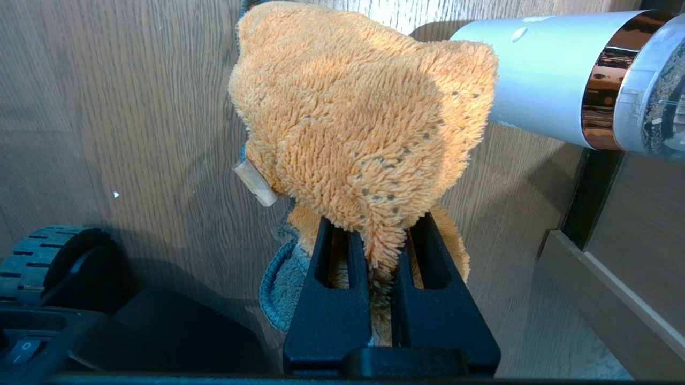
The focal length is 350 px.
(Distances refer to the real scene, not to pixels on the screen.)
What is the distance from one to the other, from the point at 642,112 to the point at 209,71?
0.376 meters

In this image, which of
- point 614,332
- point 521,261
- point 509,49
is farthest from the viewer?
point 521,261

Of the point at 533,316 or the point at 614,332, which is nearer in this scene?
the point at 614,332

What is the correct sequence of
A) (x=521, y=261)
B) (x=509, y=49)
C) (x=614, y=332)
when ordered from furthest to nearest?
(x=521, y=261)
(x=614, y=332)
(x=509, y=49)

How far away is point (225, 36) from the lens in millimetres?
365

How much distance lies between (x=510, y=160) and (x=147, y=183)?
43.9cm

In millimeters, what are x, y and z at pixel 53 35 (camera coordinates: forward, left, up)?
(370, 317, 173)

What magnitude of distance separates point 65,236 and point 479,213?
18.58 inches

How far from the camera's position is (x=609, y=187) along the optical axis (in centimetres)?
33.4

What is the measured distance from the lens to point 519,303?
45.9cm

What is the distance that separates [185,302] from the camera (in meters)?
0.484

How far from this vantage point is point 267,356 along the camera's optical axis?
525 millimetres

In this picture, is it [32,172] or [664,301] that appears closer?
[664,301]

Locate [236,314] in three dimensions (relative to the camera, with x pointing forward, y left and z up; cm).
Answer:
(50.8, 16.0, -17.7)

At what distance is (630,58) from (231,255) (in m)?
0.450

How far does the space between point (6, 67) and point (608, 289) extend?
2.218 ft

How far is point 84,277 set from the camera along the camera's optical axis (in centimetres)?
39.4

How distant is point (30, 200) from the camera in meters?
0.453

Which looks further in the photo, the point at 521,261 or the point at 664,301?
the point at 521,261

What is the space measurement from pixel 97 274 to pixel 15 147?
189 mm

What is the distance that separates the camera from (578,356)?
1.603 ft

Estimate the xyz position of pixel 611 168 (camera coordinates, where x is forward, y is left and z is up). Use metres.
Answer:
(0.331, -0.259, 0.025)

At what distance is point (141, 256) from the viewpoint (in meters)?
0.481
